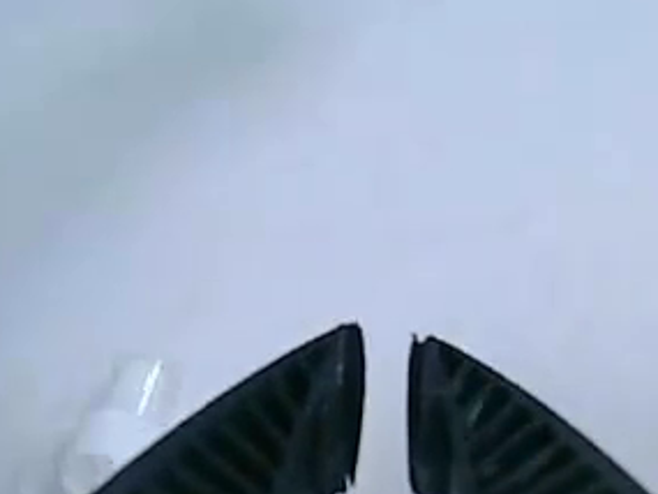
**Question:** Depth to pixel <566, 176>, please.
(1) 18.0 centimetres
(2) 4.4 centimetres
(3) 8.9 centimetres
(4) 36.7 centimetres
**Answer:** (4)

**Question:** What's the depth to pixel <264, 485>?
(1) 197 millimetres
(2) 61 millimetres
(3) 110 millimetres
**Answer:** (3)

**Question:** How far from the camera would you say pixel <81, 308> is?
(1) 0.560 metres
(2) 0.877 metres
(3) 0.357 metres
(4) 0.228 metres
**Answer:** (3)

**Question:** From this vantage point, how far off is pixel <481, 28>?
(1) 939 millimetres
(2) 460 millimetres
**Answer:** (2)

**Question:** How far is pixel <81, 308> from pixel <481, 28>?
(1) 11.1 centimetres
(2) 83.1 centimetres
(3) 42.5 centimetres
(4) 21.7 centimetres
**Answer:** (4)

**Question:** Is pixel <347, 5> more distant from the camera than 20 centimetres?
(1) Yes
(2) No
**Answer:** (1)

